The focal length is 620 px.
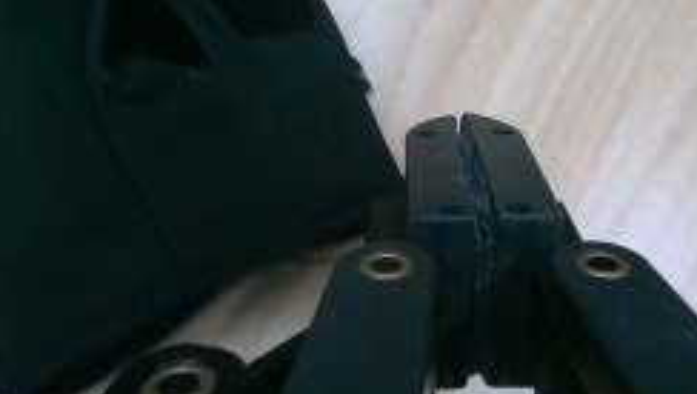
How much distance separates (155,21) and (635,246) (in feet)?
0.41

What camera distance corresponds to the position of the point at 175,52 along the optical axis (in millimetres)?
147

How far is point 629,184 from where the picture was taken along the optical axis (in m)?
0.15

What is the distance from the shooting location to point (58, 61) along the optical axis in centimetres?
14.1

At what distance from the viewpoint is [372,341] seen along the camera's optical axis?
0.06 m

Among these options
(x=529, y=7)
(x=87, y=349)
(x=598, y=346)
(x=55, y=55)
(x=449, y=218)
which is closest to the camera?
(x=598, y=346)

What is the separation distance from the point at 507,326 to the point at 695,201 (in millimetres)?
92

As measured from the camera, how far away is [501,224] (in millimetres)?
82

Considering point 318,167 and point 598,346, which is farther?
point 318,167

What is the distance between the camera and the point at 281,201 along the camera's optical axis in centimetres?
12.9

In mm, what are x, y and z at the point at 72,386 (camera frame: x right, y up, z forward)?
(-52, -36, 125)

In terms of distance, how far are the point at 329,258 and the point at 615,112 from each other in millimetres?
85

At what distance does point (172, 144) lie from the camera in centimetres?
13.6

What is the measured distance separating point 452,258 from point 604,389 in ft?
0.10

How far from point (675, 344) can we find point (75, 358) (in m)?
0.10

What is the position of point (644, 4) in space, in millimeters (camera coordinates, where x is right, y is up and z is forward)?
(87, 57, 172)

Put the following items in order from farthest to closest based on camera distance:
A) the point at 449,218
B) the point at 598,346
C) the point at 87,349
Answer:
the point at 87,349 > the point at 449,218 > the point at 598,346

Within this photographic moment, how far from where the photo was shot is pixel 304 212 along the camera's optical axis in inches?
5.00

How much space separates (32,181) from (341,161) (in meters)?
0.06

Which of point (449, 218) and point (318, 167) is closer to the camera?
point (449, 218)

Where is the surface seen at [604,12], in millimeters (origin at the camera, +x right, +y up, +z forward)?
(74, 53, 170)

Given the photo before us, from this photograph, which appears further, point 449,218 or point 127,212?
point 127,212

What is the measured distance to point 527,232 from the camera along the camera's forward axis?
82mm
